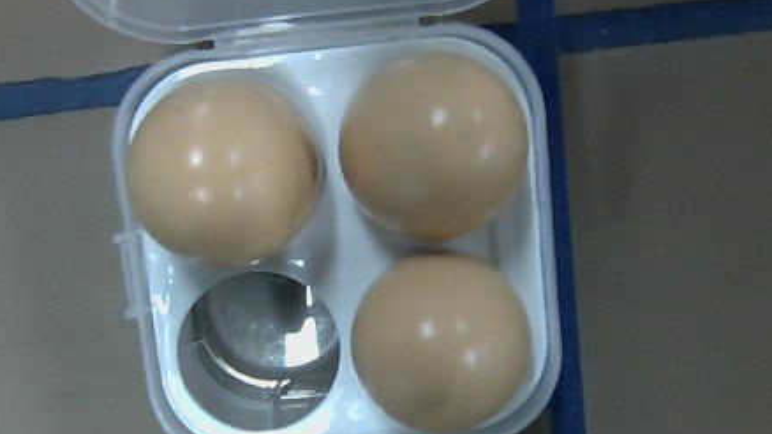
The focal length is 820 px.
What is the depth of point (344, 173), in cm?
18.2
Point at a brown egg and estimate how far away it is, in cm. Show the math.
Location: (441, 329)
Edges: (442, 254), (442, 431)
Size in the image = 431 - 254 = 177 px
Actual size ≈ 3.9 cm
Depth = focal length × actual size / size in the image = 820 × 3.9 / 177 = 18.1 cm
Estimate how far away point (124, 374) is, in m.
0.233
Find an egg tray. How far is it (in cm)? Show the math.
Location: (341, 253)
Edges: (124, 264), (551, 227)
Size in the image = √((551 - 124)² + (264 - 227)²) = 429 px
Actual size ≈ 10.2 cm
Depth = focal length × actual size / size in the image = 820 × 10.2 / 429 = 19.5 cm
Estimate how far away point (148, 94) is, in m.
0.192
